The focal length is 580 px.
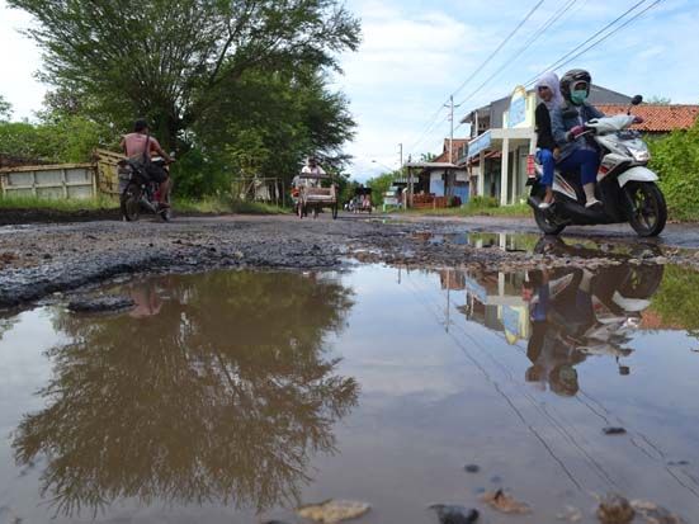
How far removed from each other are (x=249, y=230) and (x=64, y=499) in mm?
7231

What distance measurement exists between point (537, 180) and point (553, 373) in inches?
250

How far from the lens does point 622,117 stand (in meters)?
6.22

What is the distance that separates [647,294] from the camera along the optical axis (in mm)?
3000

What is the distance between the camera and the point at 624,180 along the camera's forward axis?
6.21m

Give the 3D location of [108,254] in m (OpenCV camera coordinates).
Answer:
(-1.72, -0.05, 4.15)

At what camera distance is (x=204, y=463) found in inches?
46.0

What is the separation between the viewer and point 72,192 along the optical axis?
16883 mm

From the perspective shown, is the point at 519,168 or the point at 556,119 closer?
the point at 556,119

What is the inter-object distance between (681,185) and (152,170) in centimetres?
1020

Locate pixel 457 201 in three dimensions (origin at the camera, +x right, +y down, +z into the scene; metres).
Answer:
(6.13, -3.46, 33.06)

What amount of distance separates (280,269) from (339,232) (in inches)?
152

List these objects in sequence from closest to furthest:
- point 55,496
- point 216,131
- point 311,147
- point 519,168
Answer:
1. point 55,496
2. point 216,131
3. point 519,168
4. point 311,147

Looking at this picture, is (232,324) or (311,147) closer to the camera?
(232,324)

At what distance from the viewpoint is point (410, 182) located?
1539 inches

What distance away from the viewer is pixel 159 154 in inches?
407

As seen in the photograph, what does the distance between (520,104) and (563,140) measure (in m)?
21.9

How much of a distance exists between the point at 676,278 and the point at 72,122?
3121 centimetres

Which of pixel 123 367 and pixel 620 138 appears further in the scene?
pixel 620 138

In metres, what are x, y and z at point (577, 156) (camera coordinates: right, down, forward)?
(2.62, -1.21, 6.68)

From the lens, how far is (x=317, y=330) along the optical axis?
7.55 feet

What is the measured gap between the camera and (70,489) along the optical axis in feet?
3.54

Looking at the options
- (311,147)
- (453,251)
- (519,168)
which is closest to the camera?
(453,251)
